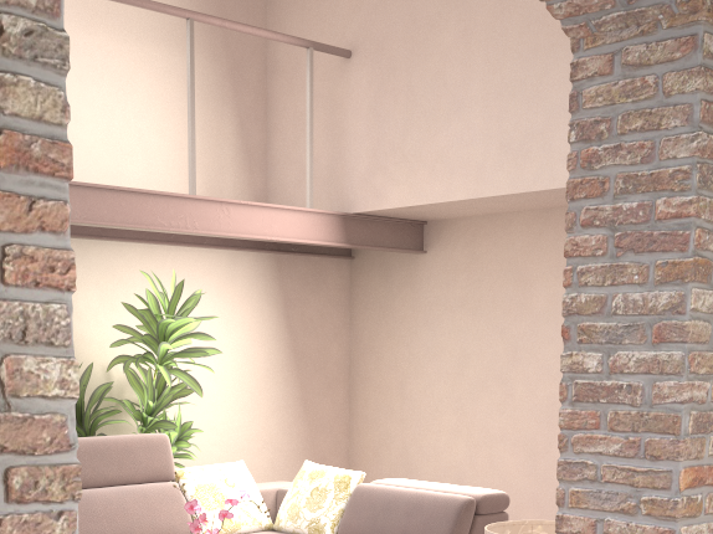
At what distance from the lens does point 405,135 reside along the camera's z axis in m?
6.95

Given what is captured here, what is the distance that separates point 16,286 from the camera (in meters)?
1.65

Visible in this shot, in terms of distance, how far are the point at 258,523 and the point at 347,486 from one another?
0.55m

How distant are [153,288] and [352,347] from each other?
2.14 m

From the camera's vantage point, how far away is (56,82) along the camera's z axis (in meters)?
1.73

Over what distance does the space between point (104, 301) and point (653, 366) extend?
14.5 ft

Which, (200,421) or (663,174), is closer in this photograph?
(663,174)

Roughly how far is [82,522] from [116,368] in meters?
1.57

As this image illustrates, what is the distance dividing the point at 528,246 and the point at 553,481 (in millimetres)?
1444

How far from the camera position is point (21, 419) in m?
1.63

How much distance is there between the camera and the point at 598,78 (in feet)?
10.5

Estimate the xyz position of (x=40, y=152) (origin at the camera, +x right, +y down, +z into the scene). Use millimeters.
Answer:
(-457, -160, 1689)

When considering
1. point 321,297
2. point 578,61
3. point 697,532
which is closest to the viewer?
point 697,532

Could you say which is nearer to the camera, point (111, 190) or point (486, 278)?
point (111, 190)

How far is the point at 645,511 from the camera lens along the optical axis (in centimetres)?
298

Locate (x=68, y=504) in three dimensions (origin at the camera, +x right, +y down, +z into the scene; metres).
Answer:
(-0.44, 0.36, 1.68)

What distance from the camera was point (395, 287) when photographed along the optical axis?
788 centimetres

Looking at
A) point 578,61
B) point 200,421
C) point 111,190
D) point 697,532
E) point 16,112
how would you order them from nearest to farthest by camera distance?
1. point 16,112
2. point 697,532
3. point 578,61
4. point 111,190
5. point 200,421

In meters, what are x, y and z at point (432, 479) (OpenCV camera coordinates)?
(0.52, 1.43, 7.53)

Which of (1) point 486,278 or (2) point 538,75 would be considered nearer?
(2) point 538,75

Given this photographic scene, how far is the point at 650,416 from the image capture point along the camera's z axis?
2994mm

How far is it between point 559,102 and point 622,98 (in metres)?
3.07

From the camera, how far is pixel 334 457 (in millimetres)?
8025
